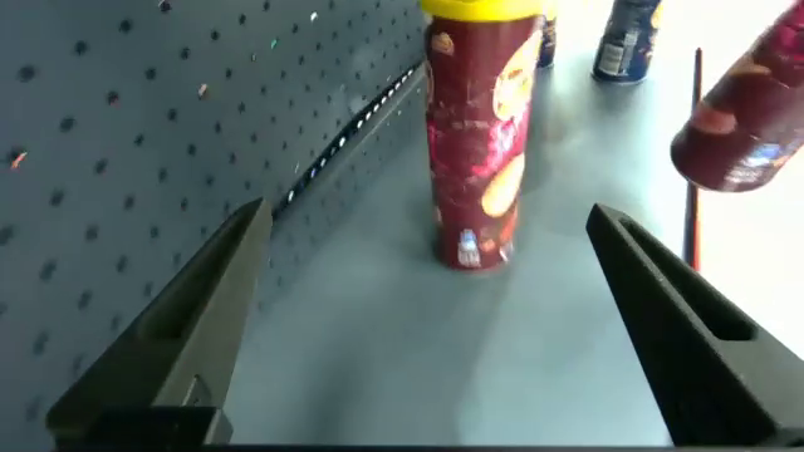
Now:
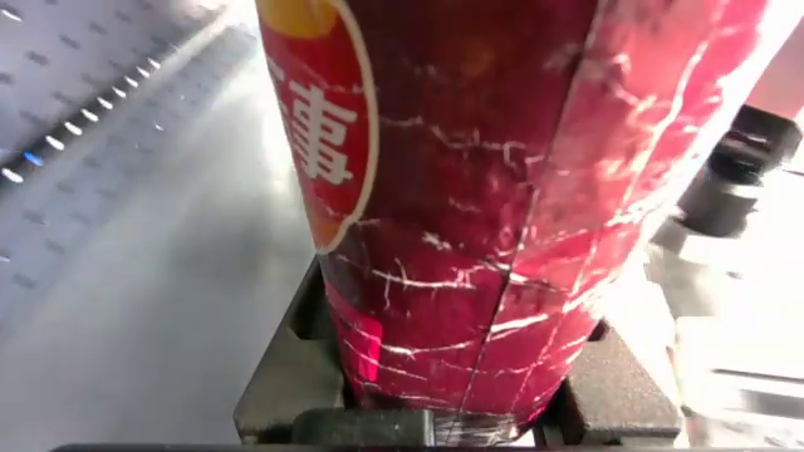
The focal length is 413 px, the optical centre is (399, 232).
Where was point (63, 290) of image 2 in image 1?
[379, 184]
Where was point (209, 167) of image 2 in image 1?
hidden
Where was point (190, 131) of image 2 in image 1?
hidden
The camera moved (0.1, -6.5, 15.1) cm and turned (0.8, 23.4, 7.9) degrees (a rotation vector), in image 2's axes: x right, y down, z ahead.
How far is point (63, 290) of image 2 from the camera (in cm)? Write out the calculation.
Same point in image 1: (379, 184)
Lens distortion: small
With the camera's turn undone = (379, 184) rotated by (-0.8, -23.4, -7.9) degrees = (190, 201)
Parallax in x = 190 - 63 = 127 px
Pixels from centre = 190 - 399 = -209 px
Depth = (focal length · move right - pixels from centre · move ahead) / parallax = (413 · 0.1 - (-209) · 15.1) / 127 = (41.3 - (-3155.9)) / 127 = 3197.2 / 127 = 25.2 cm
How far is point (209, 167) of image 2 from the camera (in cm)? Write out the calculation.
Same point in image 1: hidden, so can't triangulate
Depth ≈ 34.9 cm
